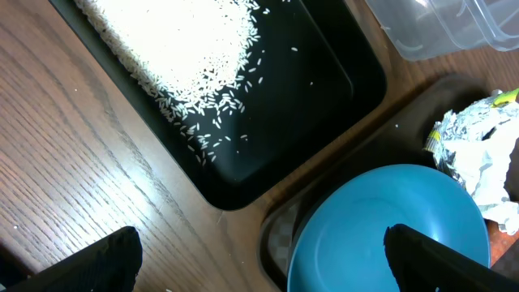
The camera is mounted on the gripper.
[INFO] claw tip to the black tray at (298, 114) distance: 6.9 inches.
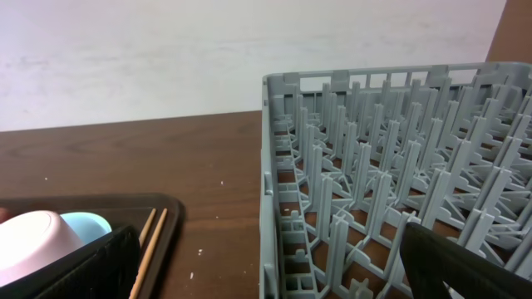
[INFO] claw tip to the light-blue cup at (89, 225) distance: 10.1 inches.
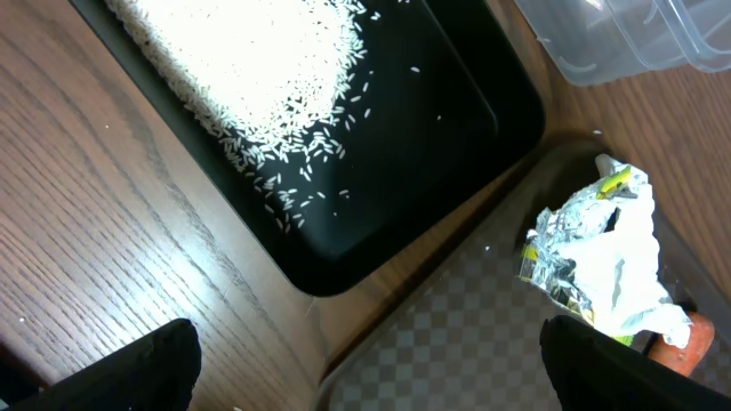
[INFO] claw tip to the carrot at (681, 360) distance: 12.1 inches.
